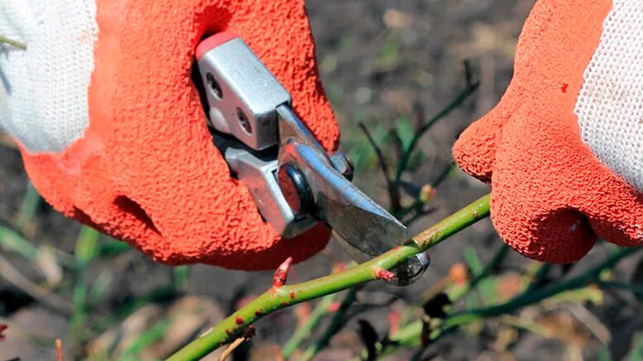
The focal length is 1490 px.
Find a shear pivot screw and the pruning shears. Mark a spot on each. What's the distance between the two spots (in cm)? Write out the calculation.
Shear pivot screw: pixel (295, 190), depth: about 51.9 cm
Pruning shears: pixel (290, 159), depth: about 52.4 cm
Difference across the image: about 1.1 cm
Depth difference = 52.4 - 51.9 = 0.5 cm
Distance = sqrt(difference across the image^2 + depth difference^2) = sqrt(1.1^2 + 0.5^2) = 1.2 cm
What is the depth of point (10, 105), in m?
0.55
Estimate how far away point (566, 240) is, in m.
0.50
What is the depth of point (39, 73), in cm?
53.3
